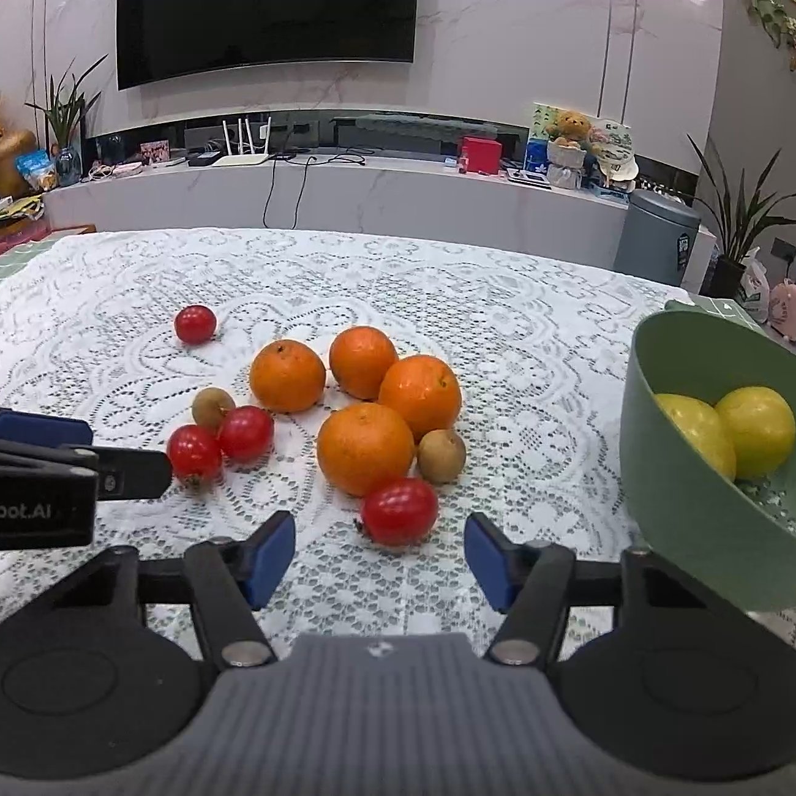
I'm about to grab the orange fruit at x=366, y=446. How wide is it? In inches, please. It's about 1.8 inches across.
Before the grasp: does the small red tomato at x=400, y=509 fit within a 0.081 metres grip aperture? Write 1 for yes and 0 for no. 1
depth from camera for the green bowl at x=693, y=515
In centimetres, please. About 15.0 centimetres.
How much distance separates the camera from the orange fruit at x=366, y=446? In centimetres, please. I'd estimate 21.0 centimetres.
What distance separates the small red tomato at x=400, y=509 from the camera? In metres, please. It's about 0.195 metres away.
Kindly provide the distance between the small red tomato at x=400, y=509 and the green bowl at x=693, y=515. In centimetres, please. Looks like 12.5 centimetres.
